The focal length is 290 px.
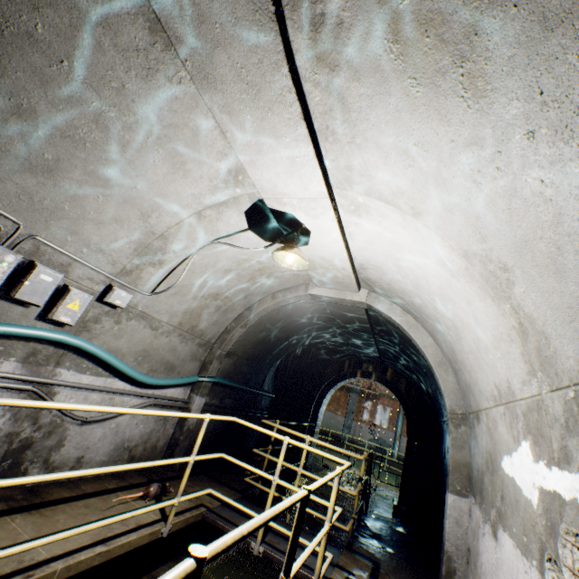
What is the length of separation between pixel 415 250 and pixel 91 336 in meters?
3.96

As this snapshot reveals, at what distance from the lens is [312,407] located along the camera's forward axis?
11.4 metres

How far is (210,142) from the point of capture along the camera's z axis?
286cm

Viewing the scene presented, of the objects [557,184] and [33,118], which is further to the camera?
[33,118]

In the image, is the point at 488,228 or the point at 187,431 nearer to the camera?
the point at 488,228

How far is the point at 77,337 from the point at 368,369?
32.5ft

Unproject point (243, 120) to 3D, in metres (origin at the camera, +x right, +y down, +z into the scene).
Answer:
(-0.38, -1.42, 2.43)

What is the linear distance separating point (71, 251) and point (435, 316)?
4.34 meters

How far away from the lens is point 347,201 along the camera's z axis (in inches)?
122

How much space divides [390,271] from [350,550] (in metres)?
4.08

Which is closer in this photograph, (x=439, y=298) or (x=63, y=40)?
(x=63, y=40)

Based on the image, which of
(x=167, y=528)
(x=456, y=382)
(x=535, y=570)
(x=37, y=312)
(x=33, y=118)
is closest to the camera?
(x=535, y=570)

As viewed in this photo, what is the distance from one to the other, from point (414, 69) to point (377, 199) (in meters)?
1.28

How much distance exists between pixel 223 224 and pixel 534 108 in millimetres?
3339

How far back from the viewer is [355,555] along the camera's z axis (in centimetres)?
413

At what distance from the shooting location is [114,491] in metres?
3.75

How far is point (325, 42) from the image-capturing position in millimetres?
1780

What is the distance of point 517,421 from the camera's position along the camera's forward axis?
85.1 inches

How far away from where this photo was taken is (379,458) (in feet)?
72.1

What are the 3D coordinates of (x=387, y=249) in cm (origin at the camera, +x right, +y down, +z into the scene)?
(117, -48, 344)

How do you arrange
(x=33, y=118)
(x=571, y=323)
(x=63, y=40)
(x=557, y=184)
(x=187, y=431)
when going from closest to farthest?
(x=557, y=184), (x=571, y=323), (x=63, y=40), (x=33, y=118), (x=187, y=431)

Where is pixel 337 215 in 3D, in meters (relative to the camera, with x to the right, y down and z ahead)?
(0.56, -0.86, 3.37)

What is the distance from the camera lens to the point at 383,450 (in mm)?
22656
